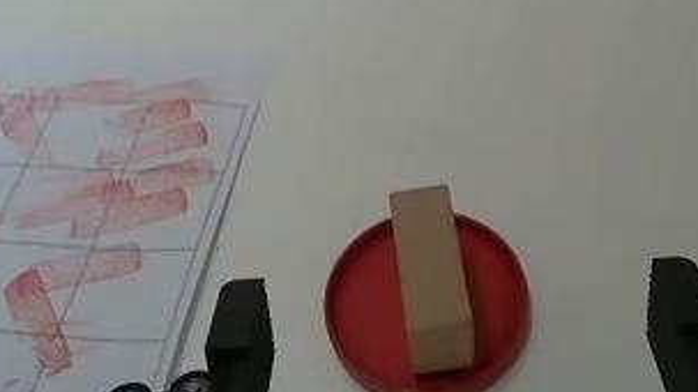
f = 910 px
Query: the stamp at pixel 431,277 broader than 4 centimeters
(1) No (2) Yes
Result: 1
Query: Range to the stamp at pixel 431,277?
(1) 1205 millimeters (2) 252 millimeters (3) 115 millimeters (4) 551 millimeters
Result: 2
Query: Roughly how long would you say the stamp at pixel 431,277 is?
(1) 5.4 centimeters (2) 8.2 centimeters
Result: 1
